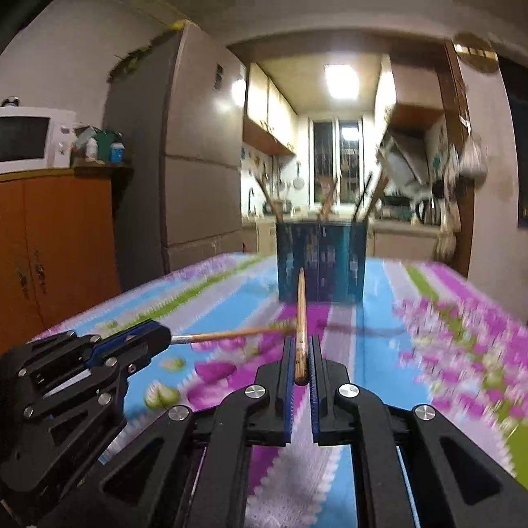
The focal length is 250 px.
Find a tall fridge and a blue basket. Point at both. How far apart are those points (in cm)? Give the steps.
Tall fridge: at (177, 109), depth ≈ 72.9 cm
Blue basket: at (331, 250), depth ≈ 38.9 cm
Offset in the image plane ≈ 80.6 cm
Depth offset = 72.9 - 38.9 = 34.0 cm
Total distance = sqrt(offset in the image plane^2 + depth offset^2) = sqrt(80.6^2 + 34.0^2) = 87.5 cm
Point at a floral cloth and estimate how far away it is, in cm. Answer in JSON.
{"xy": [423, 338], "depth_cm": 29.0}
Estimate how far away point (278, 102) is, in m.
2.340
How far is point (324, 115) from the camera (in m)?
3.107
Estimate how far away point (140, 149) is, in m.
0.783
